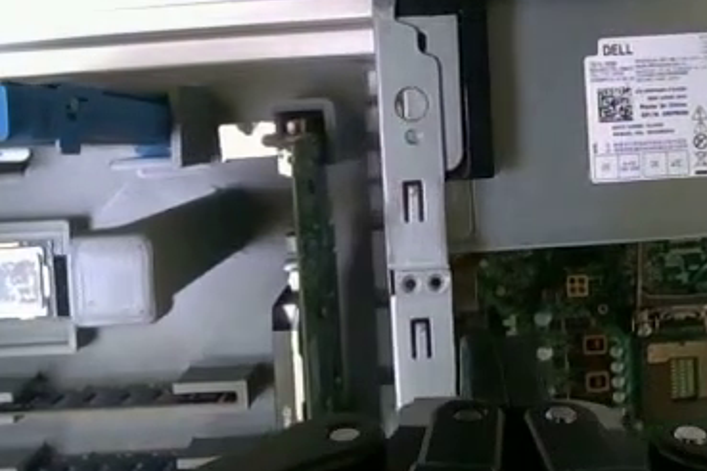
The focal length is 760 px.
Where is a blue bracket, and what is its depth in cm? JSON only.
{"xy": [33, 115], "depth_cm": 22.5}
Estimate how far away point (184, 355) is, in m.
0.370
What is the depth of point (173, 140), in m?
0.335
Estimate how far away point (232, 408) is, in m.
0.351
